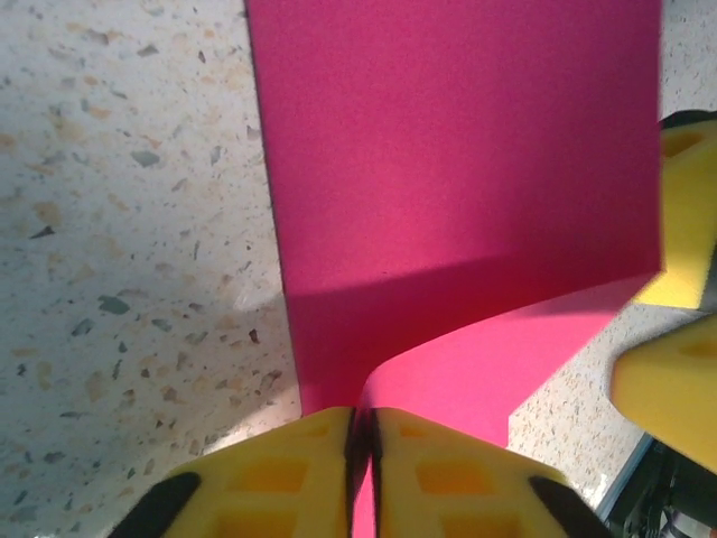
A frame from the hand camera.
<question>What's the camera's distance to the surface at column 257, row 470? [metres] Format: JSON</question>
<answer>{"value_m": 0.068}</answer>
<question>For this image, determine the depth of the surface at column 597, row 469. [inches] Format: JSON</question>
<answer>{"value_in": 10.8}</answer>
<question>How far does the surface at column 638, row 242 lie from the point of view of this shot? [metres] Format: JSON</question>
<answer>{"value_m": 0.124}</answer>
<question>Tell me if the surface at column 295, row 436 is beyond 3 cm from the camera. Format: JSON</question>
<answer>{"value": true}</answer>
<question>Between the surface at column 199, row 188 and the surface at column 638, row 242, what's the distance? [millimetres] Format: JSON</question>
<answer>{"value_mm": 118}</answer>
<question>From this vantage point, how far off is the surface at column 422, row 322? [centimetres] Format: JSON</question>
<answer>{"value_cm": 12.5}</answer>
